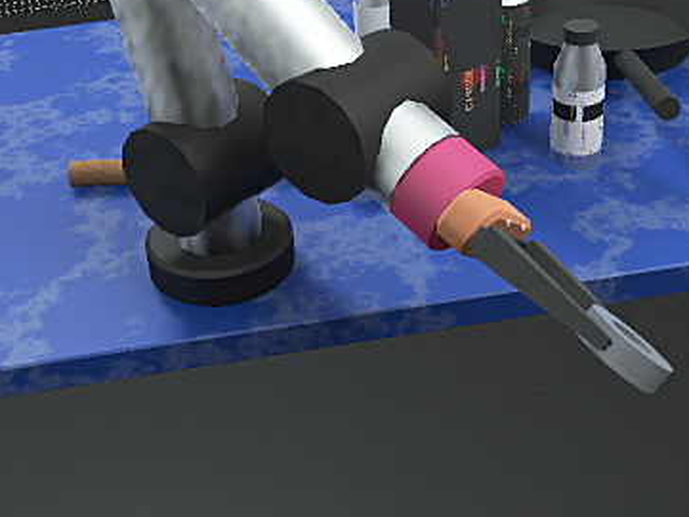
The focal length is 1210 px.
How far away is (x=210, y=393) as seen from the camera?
2.14 metres

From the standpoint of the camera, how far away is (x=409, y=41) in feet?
2.85

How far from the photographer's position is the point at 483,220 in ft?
2.56

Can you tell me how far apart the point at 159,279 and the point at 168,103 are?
155 mm

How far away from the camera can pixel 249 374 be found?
2.17m

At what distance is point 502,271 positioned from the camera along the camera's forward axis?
76.2 centimetres

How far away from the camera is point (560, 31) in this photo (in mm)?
1368

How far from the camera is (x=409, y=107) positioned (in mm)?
836

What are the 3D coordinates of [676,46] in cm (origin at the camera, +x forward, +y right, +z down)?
(124.3, 33.6, -21.5)

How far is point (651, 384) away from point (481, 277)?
0.25 meters

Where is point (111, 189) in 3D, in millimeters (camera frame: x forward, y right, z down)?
(1143, -221, -65)

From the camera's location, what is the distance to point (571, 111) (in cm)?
109.4

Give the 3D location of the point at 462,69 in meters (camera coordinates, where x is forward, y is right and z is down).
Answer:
(1.098, 0.107, -0.171)

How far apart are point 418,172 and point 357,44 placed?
0.11 m

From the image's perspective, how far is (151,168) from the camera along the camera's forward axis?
93.7 centimetres
